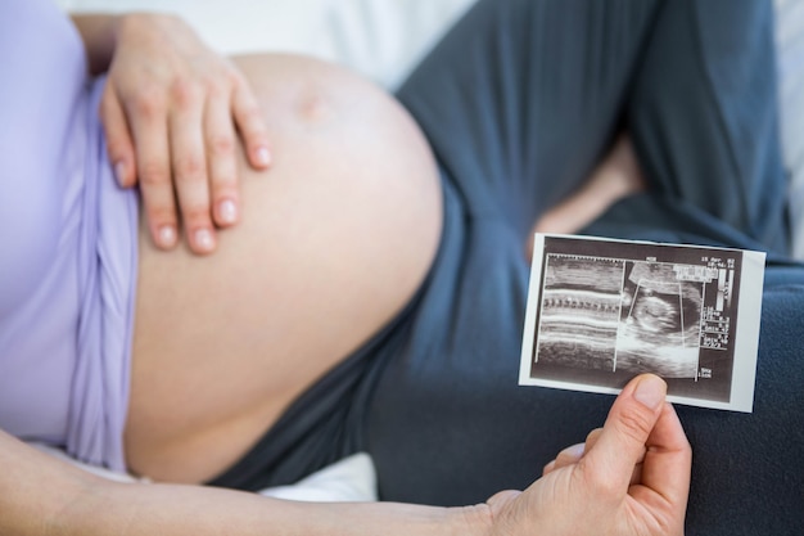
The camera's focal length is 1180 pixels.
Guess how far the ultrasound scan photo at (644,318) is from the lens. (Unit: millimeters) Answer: 580 millimeters
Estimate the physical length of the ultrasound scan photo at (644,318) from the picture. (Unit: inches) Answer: 4.4 inches
